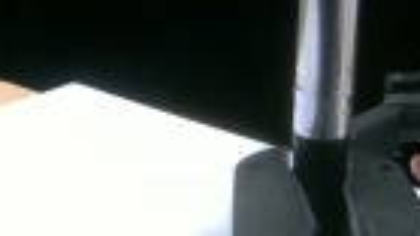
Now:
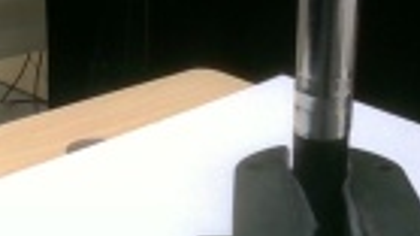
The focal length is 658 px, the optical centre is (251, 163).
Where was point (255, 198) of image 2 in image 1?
on the gripper
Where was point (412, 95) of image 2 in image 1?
[238, 105]
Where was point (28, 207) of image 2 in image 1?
out of view
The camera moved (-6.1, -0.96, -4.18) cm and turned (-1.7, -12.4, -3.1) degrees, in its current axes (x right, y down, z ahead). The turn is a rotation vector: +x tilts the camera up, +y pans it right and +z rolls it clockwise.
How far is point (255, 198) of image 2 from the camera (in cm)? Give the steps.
In image 1: it moves with the camera, so can't triangulate
Estimated depth ≈ 9.2 cm
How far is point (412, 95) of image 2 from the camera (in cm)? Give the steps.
In image 1: (238, 105)
Lens distortion: small
Corrected for the turn = (238, 105) rotated by (1.7, 12.4, 3.1) degrees = (386, 87)
Parallax in x = 386 - 412 = -26 px
Pixels from centre = 386 - 251 = 135 px
Depth = (focal length · move right - pixels from centre · move ahead) / parallax = (658 · (-6.1) - 135 · (-4.18)) / (-26) = (-4013.8 - (-564.3)) / (-26) = -3449.5 / (-26) = 132.7 cm
